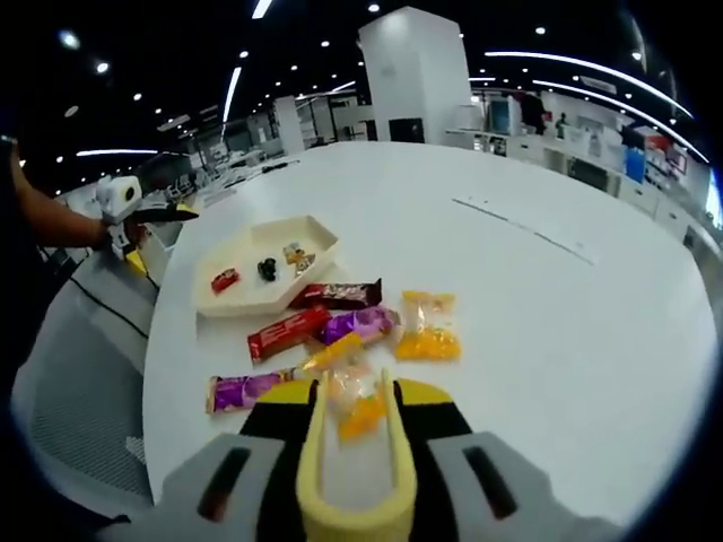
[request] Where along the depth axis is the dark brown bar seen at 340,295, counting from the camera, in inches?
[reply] In camera coordinates, the dark brown bar seen at 340,295 has a depth of 9.3 in.
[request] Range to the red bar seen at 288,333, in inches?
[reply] From where the picture was taken, the red bar seen at 288,333 is about 8.1 in away.
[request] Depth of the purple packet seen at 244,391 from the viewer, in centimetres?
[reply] The depth of the purple packet seen at 244,391 is 15.7 cm.
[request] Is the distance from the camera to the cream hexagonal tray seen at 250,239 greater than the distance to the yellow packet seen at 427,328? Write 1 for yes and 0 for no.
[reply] 1
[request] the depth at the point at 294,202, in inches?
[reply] The camera is separated from the point at 294,202 by 21.6 in.
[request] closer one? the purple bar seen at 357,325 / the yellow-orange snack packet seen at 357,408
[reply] The nearer to the camera, of the purple bar seen at 357,325 and the yellow-orange snack packet seen at 357,408, is the yellow-orange snack packet.
